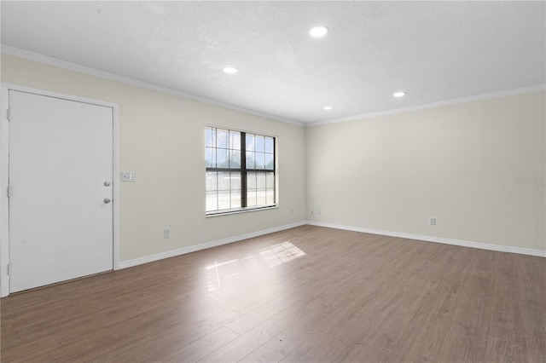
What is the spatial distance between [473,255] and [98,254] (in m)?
5.33

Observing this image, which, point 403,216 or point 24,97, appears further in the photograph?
point 403,216

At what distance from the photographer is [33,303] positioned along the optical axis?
2.58 metres

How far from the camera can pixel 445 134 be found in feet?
15.7

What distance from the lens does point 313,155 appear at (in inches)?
260

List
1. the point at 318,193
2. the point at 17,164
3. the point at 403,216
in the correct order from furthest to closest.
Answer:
the point at 318,193 → the point at 403,216 → the point at 17,164

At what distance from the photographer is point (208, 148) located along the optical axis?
15.5 ft

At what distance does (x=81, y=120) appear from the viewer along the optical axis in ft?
10.6

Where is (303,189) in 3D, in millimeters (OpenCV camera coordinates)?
(761, 204, 6707)

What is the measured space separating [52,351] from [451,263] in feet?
14.5

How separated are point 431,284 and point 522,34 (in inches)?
104

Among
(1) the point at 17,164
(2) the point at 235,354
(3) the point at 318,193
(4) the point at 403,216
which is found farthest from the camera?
(3) the point at 318,193

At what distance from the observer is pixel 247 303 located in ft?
8.41

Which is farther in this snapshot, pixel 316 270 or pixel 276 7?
pixel 316 270

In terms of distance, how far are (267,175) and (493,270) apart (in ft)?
13.5

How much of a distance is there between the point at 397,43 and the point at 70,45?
3.30m

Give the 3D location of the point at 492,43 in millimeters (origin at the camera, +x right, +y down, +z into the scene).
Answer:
(2183, -1377, 2652)

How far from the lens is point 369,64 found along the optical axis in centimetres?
316

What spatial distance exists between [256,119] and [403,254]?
3.62m

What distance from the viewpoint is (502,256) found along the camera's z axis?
4.00 m

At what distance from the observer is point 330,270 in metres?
3.45

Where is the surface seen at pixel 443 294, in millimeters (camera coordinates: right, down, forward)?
(1749, 1162, 2744)

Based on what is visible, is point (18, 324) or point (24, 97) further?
point (24, 97)
